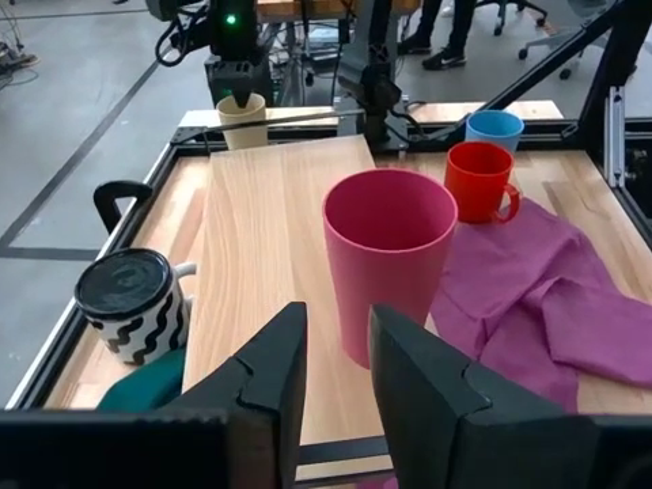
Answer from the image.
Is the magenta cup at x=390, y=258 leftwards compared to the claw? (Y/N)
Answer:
N
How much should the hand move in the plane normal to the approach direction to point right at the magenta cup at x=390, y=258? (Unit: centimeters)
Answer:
3.4 cm right, then 2.7 cm down
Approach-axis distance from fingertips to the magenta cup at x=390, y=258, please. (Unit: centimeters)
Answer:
11.5 cm
